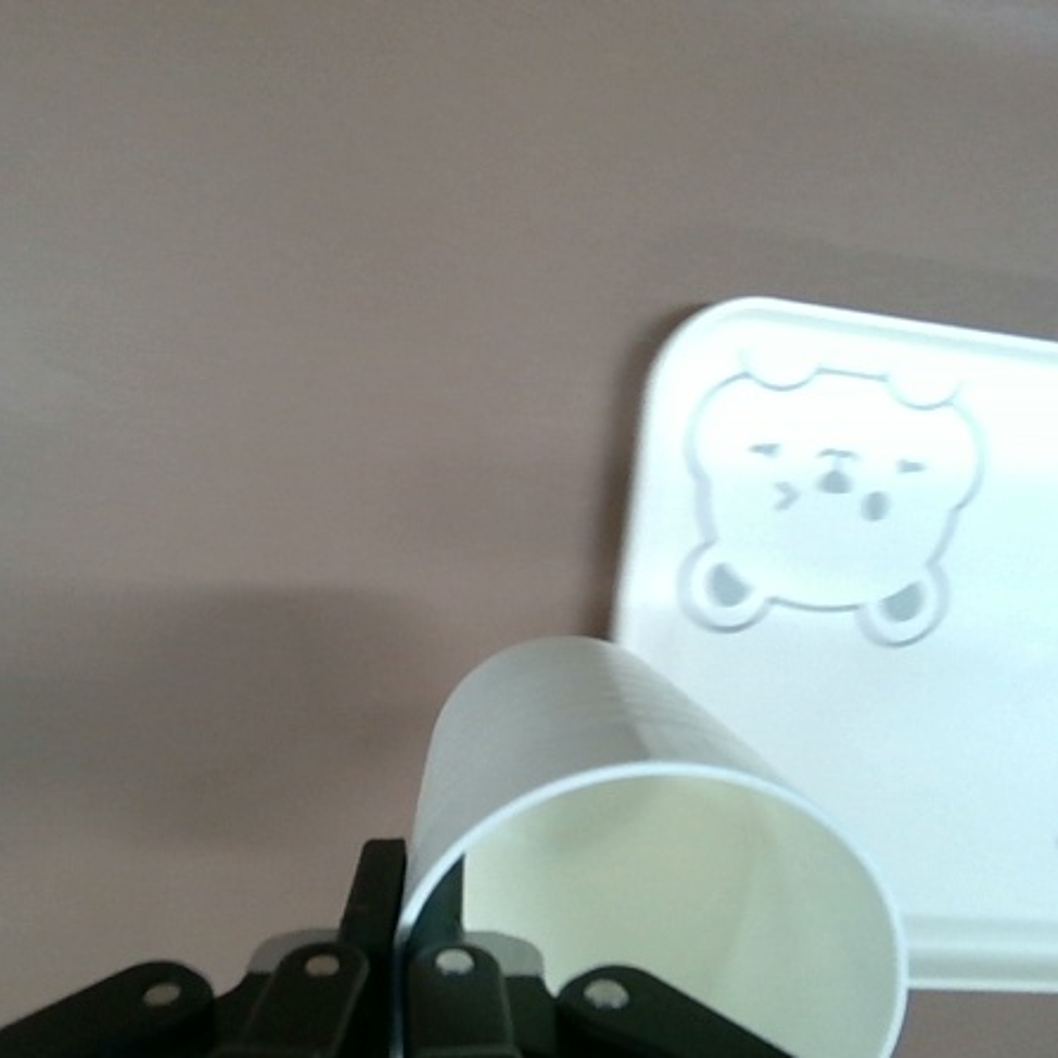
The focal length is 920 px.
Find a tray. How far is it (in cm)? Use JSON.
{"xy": [921, 546], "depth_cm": 30.1}
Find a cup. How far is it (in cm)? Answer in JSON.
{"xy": [620, 831], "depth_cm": 21.2}
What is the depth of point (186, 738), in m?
0.282
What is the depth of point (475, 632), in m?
0.289
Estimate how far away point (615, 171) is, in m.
0.275
